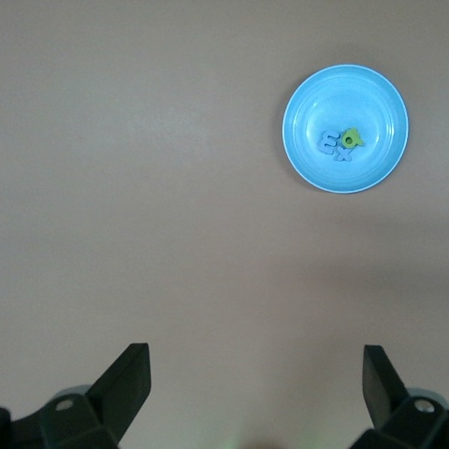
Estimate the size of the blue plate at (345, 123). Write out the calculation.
Actual size ≈ 19.9 cm
Edges: (300, 174), (391, 83)
Size in pixels = √((391 − 300)² + (174 − 83)²) = 129 px
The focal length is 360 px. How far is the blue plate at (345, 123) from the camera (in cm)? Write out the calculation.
Distance = focal length × actual size ÷ size in pixels = 360 × 19.9 ÷ 129 = 55.5 cm
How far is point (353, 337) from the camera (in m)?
0.661
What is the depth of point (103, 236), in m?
0.640
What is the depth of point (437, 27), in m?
0.571
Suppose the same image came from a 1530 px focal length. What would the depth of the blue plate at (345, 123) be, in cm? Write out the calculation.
Distance = focal length × actual size ÷ size in pixels = 1530 × 19.9 ÷ 129 = 236.0 cm
